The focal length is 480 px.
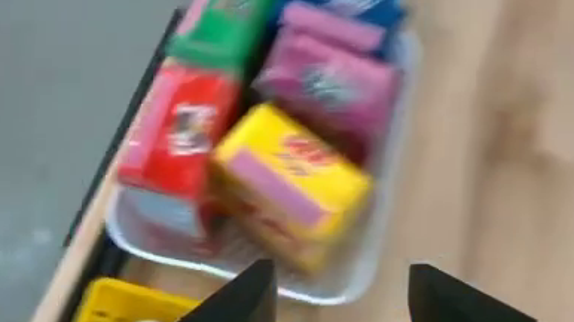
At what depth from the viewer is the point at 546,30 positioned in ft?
1.430

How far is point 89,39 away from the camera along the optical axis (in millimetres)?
1411

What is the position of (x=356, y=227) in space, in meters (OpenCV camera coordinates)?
(0.041, 0.040, 0.283)

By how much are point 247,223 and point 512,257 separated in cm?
20.1

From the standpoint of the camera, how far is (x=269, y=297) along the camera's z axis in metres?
0.089

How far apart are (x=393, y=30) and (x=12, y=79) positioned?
1.357 meters

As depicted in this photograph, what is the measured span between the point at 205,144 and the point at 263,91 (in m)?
0.042

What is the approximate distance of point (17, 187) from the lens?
1226 millimetres

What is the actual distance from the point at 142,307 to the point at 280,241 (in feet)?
0.313

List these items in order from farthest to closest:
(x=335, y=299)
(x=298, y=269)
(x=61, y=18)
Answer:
(x=61, y=18) > (x=298, y=269) > (x=335, y=299)

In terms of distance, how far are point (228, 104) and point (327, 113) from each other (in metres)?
0.051

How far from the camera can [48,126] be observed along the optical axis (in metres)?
1.297

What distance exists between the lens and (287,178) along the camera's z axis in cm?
22.8

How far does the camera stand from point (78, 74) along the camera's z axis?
1363 millimetres

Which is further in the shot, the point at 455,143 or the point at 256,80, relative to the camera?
the point at 455,143

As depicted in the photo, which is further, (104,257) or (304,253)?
(104,257)

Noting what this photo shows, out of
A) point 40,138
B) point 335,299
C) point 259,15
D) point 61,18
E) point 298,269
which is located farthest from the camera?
point 61,18

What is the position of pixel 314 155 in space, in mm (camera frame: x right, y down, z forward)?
(13, -2, 234)

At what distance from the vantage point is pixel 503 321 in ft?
0.238

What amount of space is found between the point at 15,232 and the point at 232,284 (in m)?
1.279

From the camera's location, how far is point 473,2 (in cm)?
44.5

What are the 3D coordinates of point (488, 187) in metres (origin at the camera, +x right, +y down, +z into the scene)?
(0.158, 0.021, 0.372)

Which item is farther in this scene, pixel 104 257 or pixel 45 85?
pixel 45 85
